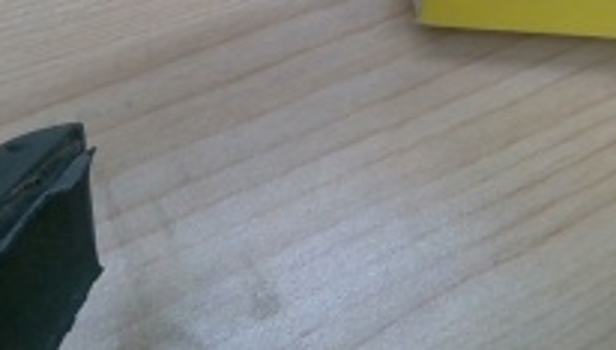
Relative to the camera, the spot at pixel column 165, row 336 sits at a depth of 0.124 metres.
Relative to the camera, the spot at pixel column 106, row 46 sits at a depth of 0.151 metres.
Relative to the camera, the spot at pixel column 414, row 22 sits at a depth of 0.162 metres.
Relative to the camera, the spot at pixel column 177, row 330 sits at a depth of 0.125 metres.
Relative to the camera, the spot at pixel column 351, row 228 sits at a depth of 0.137 metres.
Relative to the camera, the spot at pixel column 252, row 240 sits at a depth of 0.134 metres.
